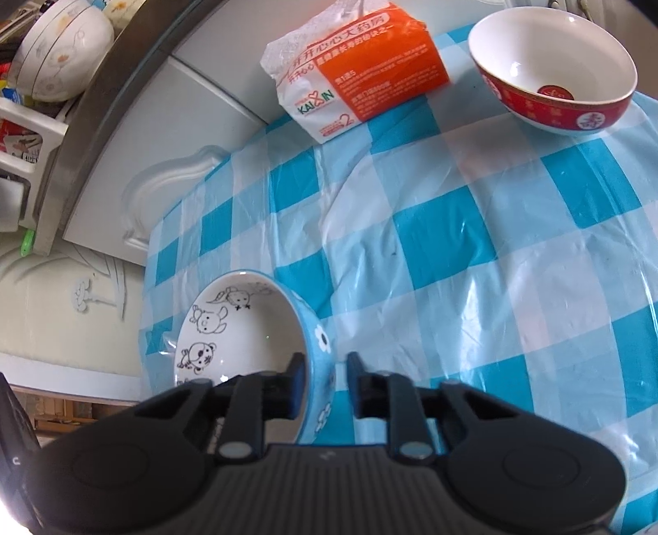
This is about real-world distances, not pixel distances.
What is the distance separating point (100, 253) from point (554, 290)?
74.2 cm

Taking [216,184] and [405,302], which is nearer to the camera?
[405,302]

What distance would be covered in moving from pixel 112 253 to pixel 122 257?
0.024m

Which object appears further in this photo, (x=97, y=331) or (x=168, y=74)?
(x=97, y=331)

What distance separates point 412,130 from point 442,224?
8.5 centimetres

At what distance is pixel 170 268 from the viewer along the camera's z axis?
362 millimetres

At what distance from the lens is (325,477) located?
48mm

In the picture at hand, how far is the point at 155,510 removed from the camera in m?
0.035

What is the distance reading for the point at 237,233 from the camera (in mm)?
296

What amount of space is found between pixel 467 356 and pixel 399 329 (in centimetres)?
4.5

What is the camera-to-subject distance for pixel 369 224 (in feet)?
0.693

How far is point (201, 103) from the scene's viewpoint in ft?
0.894

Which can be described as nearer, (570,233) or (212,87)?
(570,233)

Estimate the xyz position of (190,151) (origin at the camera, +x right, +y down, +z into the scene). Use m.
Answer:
(-0.170, -0.171, 0.333)

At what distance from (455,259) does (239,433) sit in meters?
0.155

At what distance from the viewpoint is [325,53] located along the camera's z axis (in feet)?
0.585

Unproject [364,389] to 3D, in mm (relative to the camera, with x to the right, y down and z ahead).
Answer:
(13, 34, 98)

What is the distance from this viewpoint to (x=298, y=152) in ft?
0.900

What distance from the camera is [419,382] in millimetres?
166

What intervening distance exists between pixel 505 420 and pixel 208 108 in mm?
363

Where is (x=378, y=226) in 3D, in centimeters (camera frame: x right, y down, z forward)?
(3.7, -4.2, 20.7)

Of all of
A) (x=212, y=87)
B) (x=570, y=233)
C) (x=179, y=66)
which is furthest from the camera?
(x=212, y=87)

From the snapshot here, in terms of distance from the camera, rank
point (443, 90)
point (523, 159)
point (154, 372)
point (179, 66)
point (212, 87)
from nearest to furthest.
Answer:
point (523, 159)
point (443, 90)
point (179, 66)
point (212, 87)
point (154, 372)
